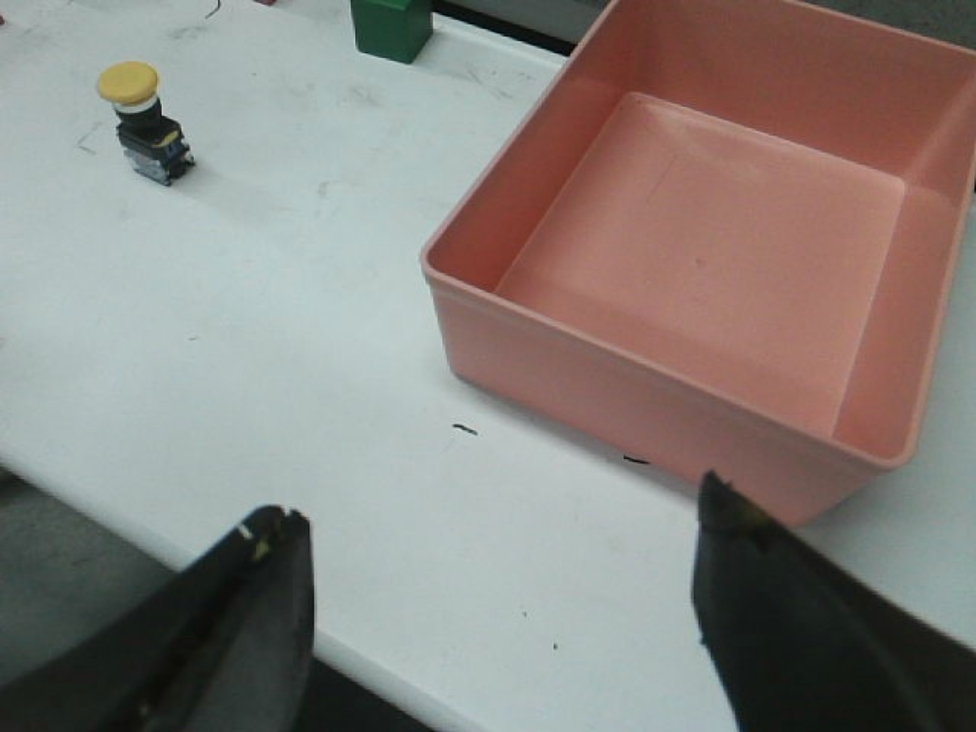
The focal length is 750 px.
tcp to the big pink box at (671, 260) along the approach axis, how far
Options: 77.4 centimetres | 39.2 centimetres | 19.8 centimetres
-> 39.2 centimetres
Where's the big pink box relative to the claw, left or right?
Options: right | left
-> right
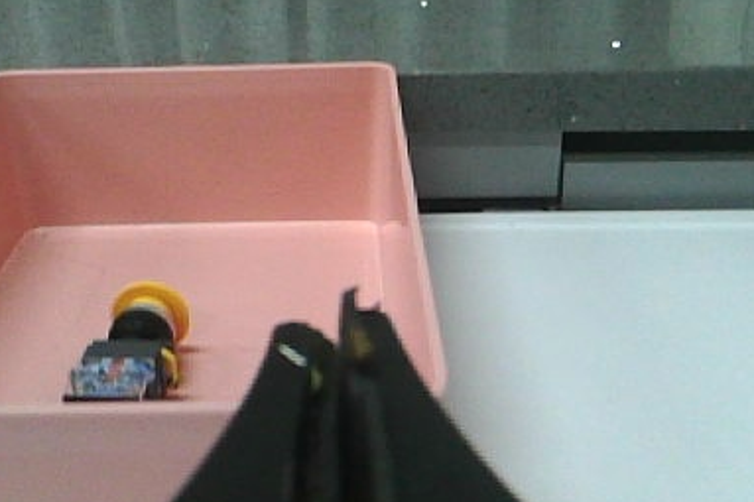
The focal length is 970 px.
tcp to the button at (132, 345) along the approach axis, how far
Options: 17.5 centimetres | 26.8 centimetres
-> 26.8 centimetres
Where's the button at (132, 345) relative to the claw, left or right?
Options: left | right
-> left
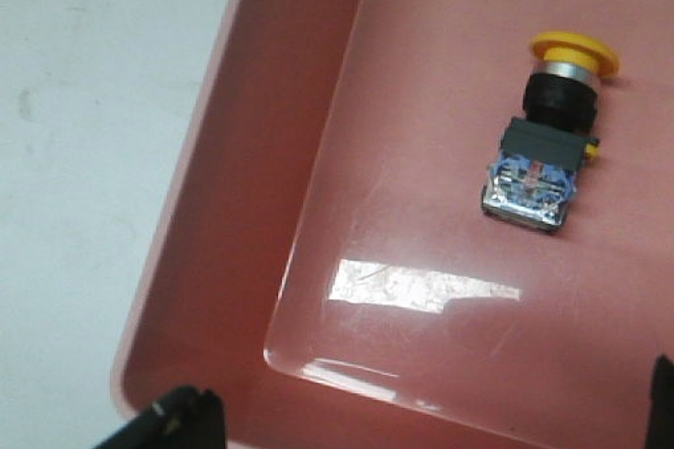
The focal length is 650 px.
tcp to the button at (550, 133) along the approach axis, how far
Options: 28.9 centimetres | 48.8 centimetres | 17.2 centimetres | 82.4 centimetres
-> 17.2 centimetres
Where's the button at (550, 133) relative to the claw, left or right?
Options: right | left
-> right
